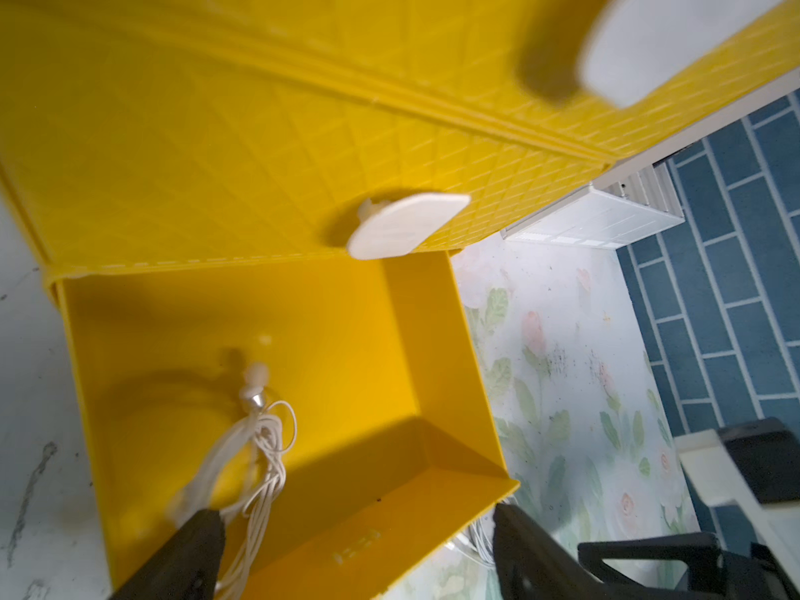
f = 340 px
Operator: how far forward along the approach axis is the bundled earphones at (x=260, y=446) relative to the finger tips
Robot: 2.4in
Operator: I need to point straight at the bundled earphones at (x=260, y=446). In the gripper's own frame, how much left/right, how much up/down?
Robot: left: 1.9in, then down: 1.6in
